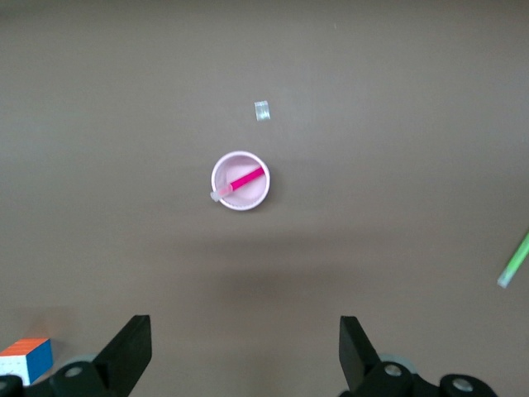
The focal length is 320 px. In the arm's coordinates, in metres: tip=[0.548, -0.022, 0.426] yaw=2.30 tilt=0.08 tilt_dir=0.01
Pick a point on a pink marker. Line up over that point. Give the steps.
Pink marker: pixel (245, 180)
Where the gripper would land: (274, 200)
Error right in the image ≈ -0.046 m
Error up in the image ≈ 0.041 m
Image right, in the arm's axes = (cos(yaw), sin(yaw)) = (cos(2.30), sin(2.30)) = (-0.666, 0.746)
Image up, in the arm's axes = (-sin(yaw), cos(yaw)) = (-0.746, -0.666)
Move = error right · image right + error up · image up = -0.046 · (-0.666, 0.746) + 0.041 · (-0.746, -0.666) = (0.000, -0.062) m
Goal = tip + move = (0.548, -0.022) + (0.000, -0.062) = (0.548, -0.084) m
Distance to move = √(0.000² + (-0.062)²) = 0.062 m
Lined up to begin with (within 0.02 m)? 0.062 ≥ 0.02, so no
